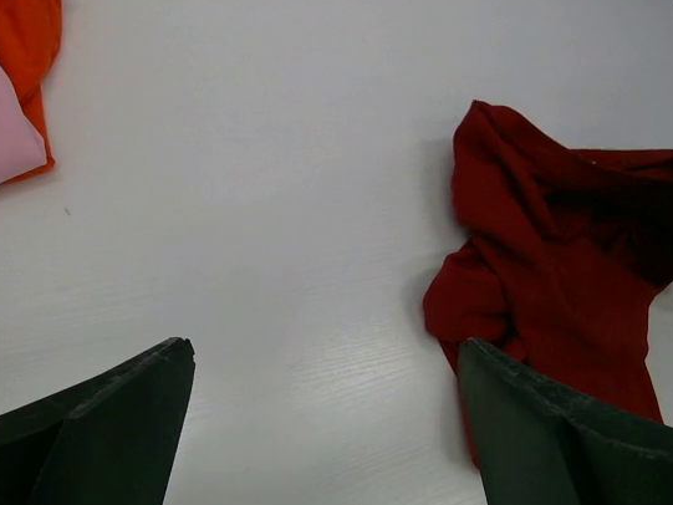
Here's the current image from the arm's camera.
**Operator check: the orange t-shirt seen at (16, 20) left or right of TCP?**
left

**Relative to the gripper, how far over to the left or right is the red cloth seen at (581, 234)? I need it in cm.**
22.3 centimeters to the right

